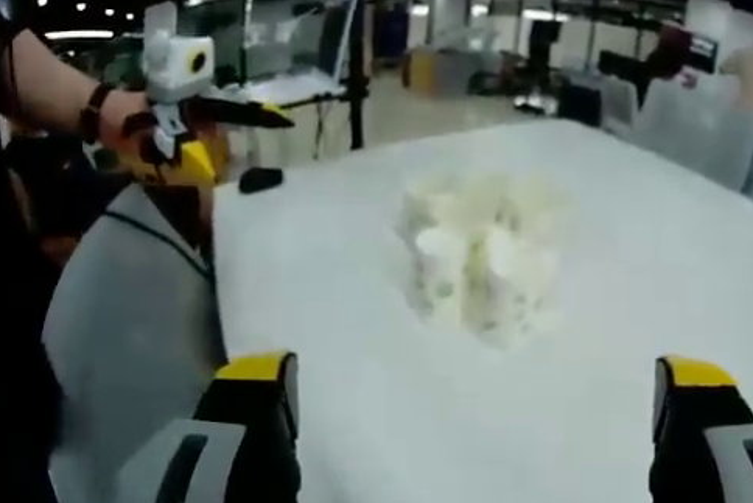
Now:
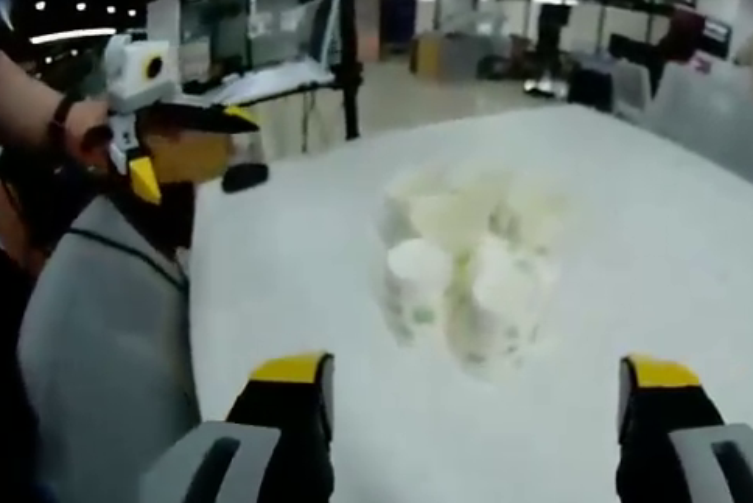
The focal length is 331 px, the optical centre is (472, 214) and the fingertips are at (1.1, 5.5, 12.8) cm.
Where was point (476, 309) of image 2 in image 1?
[488, 287]
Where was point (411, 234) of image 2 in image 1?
[430, 223]
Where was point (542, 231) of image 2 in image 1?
[541, 225]
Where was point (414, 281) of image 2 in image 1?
[438, 257]
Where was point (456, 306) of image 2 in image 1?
[470, 285]
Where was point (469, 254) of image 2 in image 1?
[479, 242]
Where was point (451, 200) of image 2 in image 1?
[462, 198]
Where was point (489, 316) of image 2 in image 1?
[499, 294]
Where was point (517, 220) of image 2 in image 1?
[520, 216]
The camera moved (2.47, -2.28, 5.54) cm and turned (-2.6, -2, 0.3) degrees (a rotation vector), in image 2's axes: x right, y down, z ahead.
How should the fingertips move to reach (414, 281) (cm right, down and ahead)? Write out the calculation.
Match in image 1: (438, 257)
Lens distortion: small
With the camera's turn undone = (438, 257) rotated by (2.6, 2, -0.3) degrees = (450, 242)
Disparity in y = 242 - 281 = -39 px
Pixels from centre = 242 - 214 = 28 px
Depth = (focal length * move down - pixels from centre * move ahead) / disparity = (331 * (-2.28) - 28 * 5.54) / (-39) = (-754.68 - 155.12) / (-39) = -909.8 / (-39) = 23.3 cm
Right of the camera = (x - centre x) * depth / focal length = (414 - 472) * 23.3 / 331 = -4.1 cm
Down from the camera = (y - centre y) * depth / focal length = (281 - 214) * 23.3 / 331 = 4.7 cm
From the fingertips = (right, down, depth) - fingertips = (-4.1, 4.7, 23.3) - (1.1, 5.5, 12.8) = (-5.2, -0.8, 10.5) cm
If I closed now, would that point be between the fingertips? no
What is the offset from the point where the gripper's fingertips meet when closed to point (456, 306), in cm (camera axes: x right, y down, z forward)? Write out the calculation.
Match in image 1: (470, 285)
Lens distortion: small
With the camera's turn undone = (470, 285) rotated by (2.6, 2, -0.3) degrees = (482, 269)
Disparity in y = 269 - 306 = -37 px
Pixels from centre = 269 - 214 = 55 px
Depth = (focal length * move down - pixels from centre * move ahead) / disparity = (331 * (-2.28) - 55 * 5.54) / (-37) = (-754.68 - 304.7) / (-37) = -1059.38 / (-37) = 28.6 cm
Right of the camera ~ -1.4 cm
Down from the camera ~ 8.2 cm
From the fingertips = (right, down, depth) - fingertips = (-1.4, 8.2, 28.6) - (1.1, 5.5, 12.8) = (-2.5, 2.7, 15.8) cm
If I closed now, would that point be between the fingertips? no
